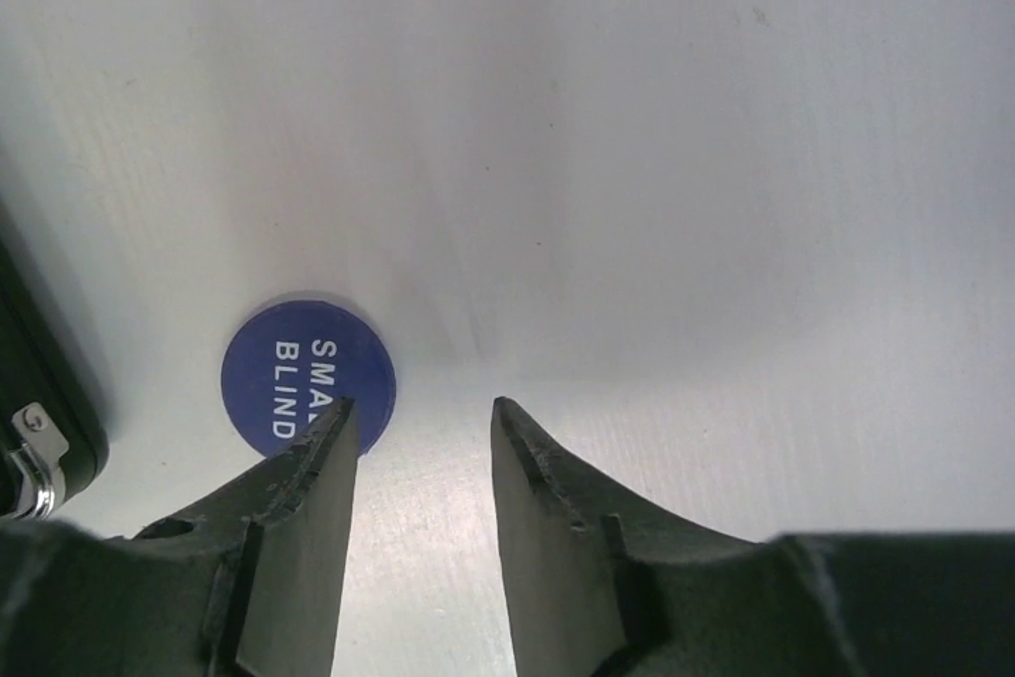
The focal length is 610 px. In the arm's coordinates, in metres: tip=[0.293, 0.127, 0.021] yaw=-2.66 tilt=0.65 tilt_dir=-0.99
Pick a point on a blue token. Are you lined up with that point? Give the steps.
Blue token: at (308, 356)
Going straight down, the gripper lands at: (428, 388)
Gap right in the picture ≈ -0.032 m
Gap up in the picture ≈ 0.009 m
Picture right, in the arm's axes = (cos(yaw), sin(yaw)) = (cos(-2.66), sin(-2.66)) = (-0.886, -0.463)
Picture up, in the arm's axes = (-sin(yaw), cos(yaw)) = (0.463, -0.886)
Move = gap right * picture right + gap up * picture up = -0.032 * (-0.886, -0.463) + 0.009 * (0.463, -0.886) = (0.033, 0.007) m
Target = tip + move = (0.293, 0.127) + (0.033, 0.007) = (0.326, 0.134) m
Distance to move = sqrt(0.033^2 + 0.007^2) = 0.034 m
Lined up (within 0.02 m)? 0.034 >= 0.02, so no
